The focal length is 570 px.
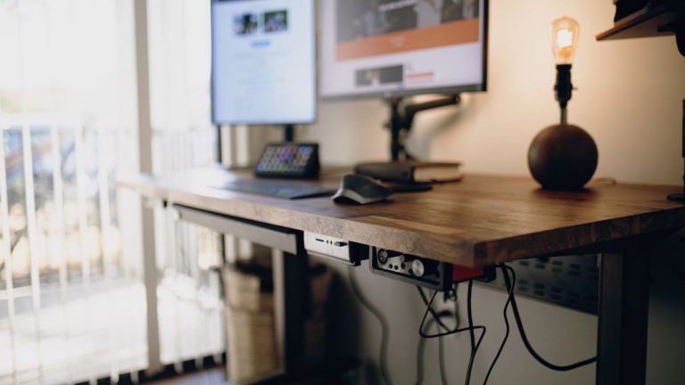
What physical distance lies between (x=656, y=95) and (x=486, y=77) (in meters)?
0.36

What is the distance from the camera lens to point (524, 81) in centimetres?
153

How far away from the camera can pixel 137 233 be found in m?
2.33

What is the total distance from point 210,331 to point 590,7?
1924 mm

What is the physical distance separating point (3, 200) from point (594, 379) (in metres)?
1.93

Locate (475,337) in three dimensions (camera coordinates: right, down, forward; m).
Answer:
(0.39, 0.43, 1.69)

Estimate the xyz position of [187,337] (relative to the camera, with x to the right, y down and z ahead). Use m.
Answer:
(-0.65, 0.61, 2.43)

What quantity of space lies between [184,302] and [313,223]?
167 cm

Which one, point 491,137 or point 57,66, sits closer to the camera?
point 491,137

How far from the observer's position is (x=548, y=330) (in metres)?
1.46

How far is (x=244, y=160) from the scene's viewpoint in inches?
98.8

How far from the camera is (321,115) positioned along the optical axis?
2381mm

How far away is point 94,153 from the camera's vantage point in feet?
7.12

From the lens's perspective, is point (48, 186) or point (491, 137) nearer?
point (491, 137)

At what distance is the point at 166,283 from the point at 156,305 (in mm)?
134

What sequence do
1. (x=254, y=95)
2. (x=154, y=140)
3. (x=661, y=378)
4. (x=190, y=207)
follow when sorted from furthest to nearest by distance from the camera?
(x=154, y=140) > (x=254, y=95) > (x=190, y=207) > (x=661, y=378)

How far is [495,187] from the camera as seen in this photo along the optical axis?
49.9 inches

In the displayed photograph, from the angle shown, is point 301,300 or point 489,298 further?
point 301,300

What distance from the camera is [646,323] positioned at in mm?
975

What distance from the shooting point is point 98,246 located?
7.39 feet

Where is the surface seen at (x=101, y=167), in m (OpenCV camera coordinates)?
(-0.92, -0.09, 2.20)

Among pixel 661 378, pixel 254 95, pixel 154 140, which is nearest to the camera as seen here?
pixel 661 378

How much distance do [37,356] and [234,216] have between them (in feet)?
4.17
